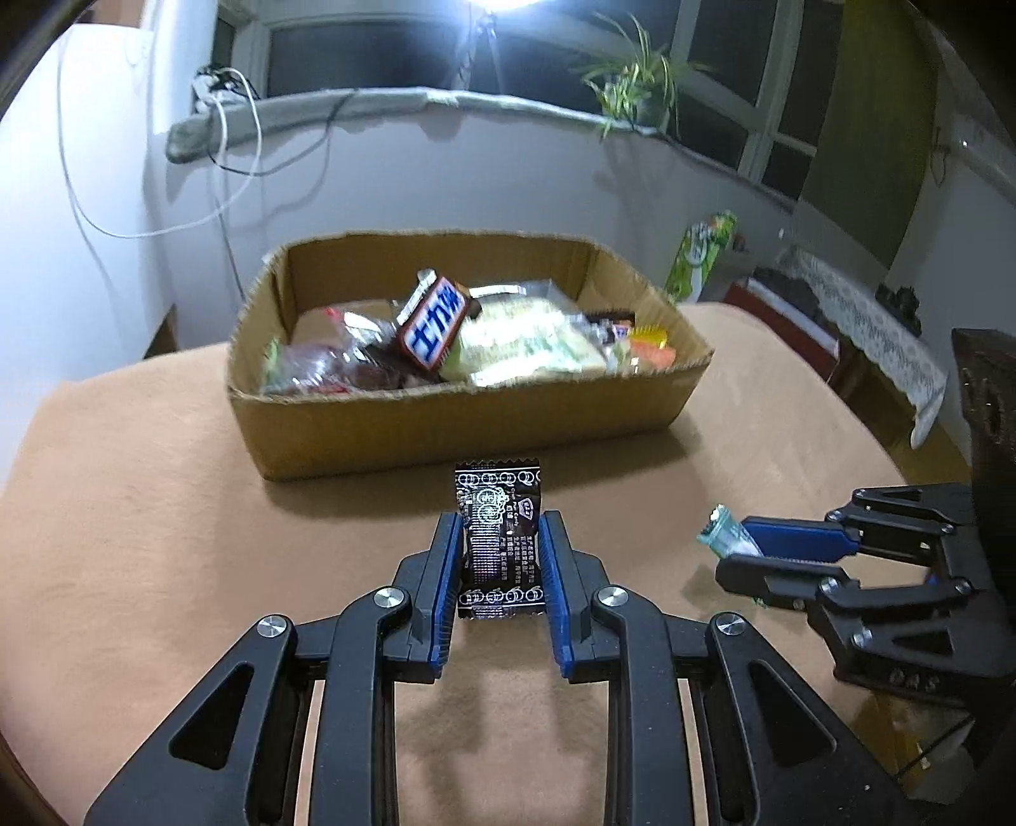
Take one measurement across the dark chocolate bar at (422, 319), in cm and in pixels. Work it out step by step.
Actual size ≈ 2.7 cm
Edges: (402, 308), (455, 338)
Size in the image = √((455 − 402)² + (338 − 308)²) = 61 px
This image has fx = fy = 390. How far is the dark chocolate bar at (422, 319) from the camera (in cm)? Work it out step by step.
Depth = focal length × actual size / size in the image = 390 × 2.7 / 61 = 17.3 cm
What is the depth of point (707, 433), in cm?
25.4
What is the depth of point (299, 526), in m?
0.161
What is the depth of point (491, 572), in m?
0.110
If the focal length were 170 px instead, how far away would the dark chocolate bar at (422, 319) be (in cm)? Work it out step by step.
Depth = focal length × actual size / size in the image = 170 × 2.7 / 61 = 7.5 cm
